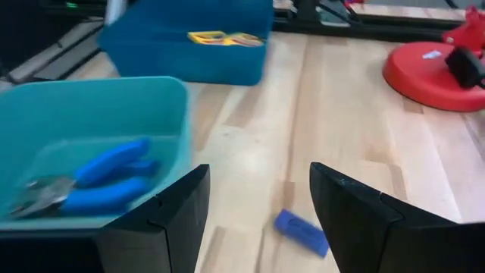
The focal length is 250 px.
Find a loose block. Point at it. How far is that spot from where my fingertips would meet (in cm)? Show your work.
Where the fingertips would meet: pixel (264, 177), depth ≈ 10.9 cm
Loose block: pixel (301, 230), depth ≈ 21.8 cm
Forward = object depth − fingertip depth = 21.8 − 10.9 = 10.9 cm
Right of the fingertips ≈ 4.3 cm
Down from the fingertips ≈ 6.7 cm
Distance = √(forward² + right² + down²) = √(10.9² + 4.3² + 6.7²) = 13.5 cm
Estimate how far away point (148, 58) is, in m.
0.363
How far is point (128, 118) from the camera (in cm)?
29.0
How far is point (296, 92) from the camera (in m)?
0.365
